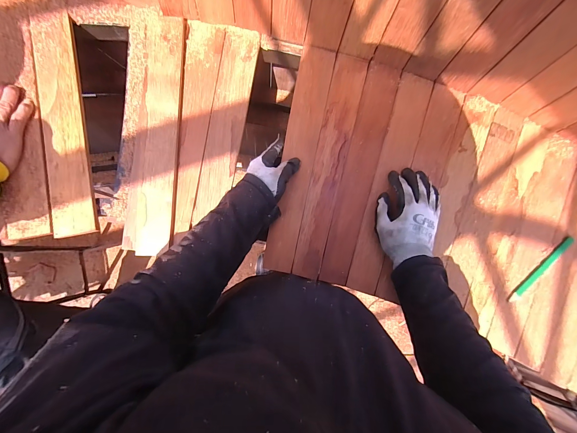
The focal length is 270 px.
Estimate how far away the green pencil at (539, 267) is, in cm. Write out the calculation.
Edge pixels: (572, 236), (509, 301)
Physical span across the view: about 16.1 cm
Span in the image = sqrt((572 - 509)^2 + (301 - 236)^2) = 91 px
Depth = focal length * physical span / span in the image = 270 * 16.1 / 91 = 47.8 cm
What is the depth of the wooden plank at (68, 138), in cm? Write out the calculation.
Edge pixels: (51, 12), (75, 235)
Physical span across the view: about 38.5 cm
Span in the image = sqrt((75 - 51)^2 + (235 - 12)^2) = 224 px
Depth = focal length * physical span / span in the image = 270 * 38.5 / 224 = 46.4 cm
